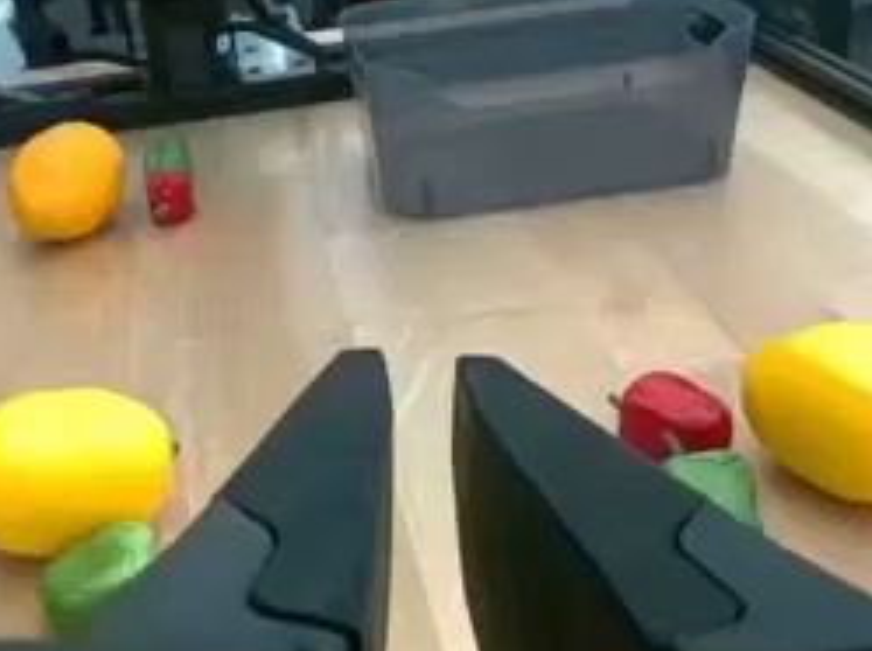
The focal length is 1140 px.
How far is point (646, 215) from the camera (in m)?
0.542
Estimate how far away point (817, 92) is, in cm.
65.6
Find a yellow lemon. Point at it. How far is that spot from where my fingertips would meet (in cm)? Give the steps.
Where the fingertips would meet: pixel (431, 397), depth: about 10.9 cm
Yellow lemon: pixel (856, 397), depth: about 32.6 cm
Forward = object depth - fingertip depth = 32.6 - 10.9 = 21.7 cm
Right of the fingertips: about 14.4 cm
Down from the fingertips: about 3.7 cm
Total distance = sqrt(forward^2 + right^2 + down^2) = sqrt(21.7^2 + 14.4^2 + 3.7^2) = 26.3 cm
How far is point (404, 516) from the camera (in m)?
0.359
